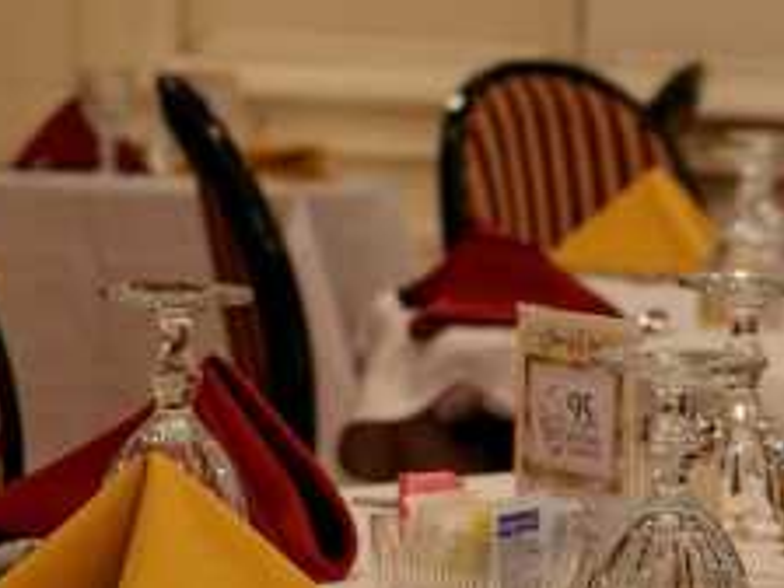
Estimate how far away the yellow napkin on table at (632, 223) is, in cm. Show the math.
Endpoints: (549, 251), (715, 251)
Actual span: about 15.8 cm
Span in pixels = 715 - 549 = 166 px
Focal length: about 4270 px
Depth = focal length * actual span / span in pixels = 4270 * 15.8 / 166 = 406.4 cm
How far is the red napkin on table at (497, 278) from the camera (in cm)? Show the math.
Endpoints: (411, 332), (617, 309)
Actual span: about 17.4 cm
Span in pixels = sqrt((617 - 411)^2 + (332 - 309)^2) = 207 px
Depth = focal length * actual span / span in pixels = 4270 * 17.4 / 207 = 358.9 cm
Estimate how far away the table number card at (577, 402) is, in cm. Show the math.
Endpoints: (577, 312), (577, 496)
Actual span: about 9.6 cm
Span in pixels = 496 - 312 = 184 px
Depth = focal length * actual span / span in pixels = 4270 * 9.6 / 184 = 222.8 cm
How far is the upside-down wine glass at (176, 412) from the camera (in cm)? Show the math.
Endpoints: (240, 285), (234, 508)
Actual span: about 11.2 cm
Span in pixels = sqrt((240 - 234)^2 + (508 - 285)^2) = 223 px
Depth = focal length * actual span / span in pixels = 4270 * 11.2 / 223 = 214.5 cm
